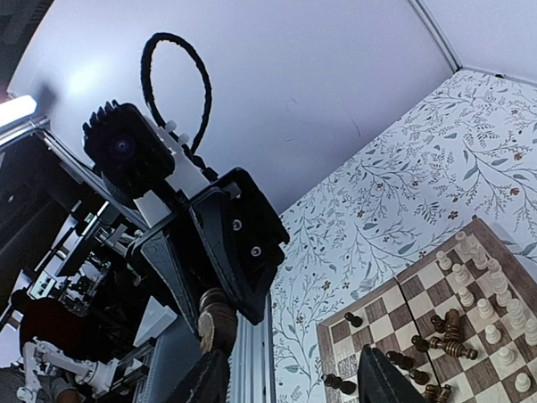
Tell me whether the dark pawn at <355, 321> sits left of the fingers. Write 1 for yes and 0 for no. 0
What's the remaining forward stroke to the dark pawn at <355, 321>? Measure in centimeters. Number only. 22.0
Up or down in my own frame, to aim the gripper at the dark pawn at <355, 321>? down
